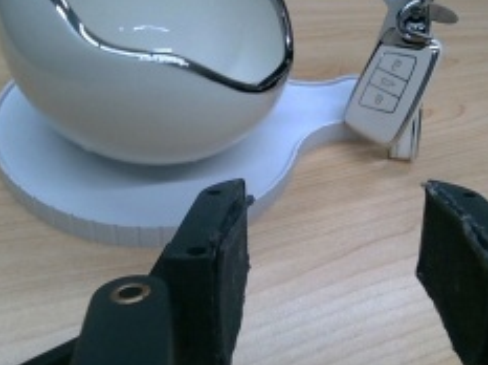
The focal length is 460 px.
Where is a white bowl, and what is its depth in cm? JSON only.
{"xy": [145, 26], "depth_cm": 25.5}
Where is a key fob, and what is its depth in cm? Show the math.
Position in the image: (384, 101)
Opposite edges: (367, 137), (413, 45)
Size in the image = √((413 - 367)² + (137 - 45)²) = 103 px
Real size ≈ 5.8 cm
Depth = focal length × real size / size in the image = 460 × 5.8 / 103 = 25.9 cm
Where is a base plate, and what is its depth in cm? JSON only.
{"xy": [114, 202], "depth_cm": 21.7}
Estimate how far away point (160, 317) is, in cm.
6.3
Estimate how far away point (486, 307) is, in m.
0.075
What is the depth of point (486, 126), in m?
0.350
